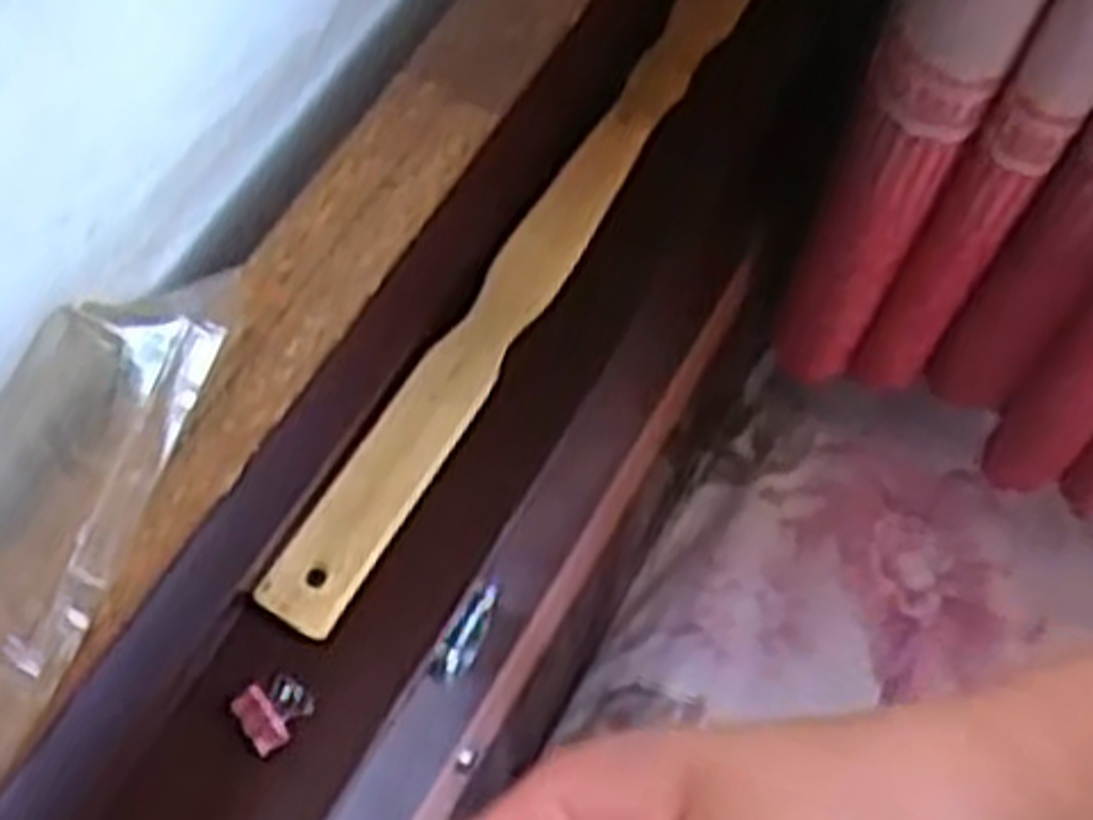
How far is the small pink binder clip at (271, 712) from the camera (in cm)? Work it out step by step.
Edge pixels: (300, 681), (242, 739)
True span ≈ 2.7 cm
Span in the image = √((300 - 242)² + (739 - 681)²) = 82 px
Focal length ≈ 1650 px
Distance from the camera = focal length × true span / span in the image = 1650 × 2.7 / 82 = 54.3 cm
